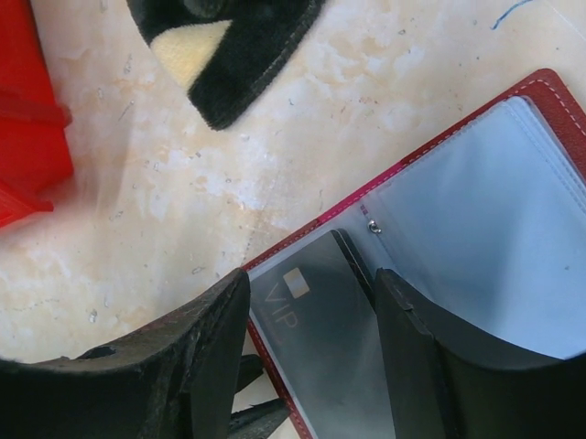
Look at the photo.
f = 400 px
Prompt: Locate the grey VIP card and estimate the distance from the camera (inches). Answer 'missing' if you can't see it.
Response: <316, 329>, 7 inches

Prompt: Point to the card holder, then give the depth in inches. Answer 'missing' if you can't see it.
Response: <504, 247>, 6 inches

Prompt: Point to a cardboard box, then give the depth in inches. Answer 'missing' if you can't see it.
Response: missing

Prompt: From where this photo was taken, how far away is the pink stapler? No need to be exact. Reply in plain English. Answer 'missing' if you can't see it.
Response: missing

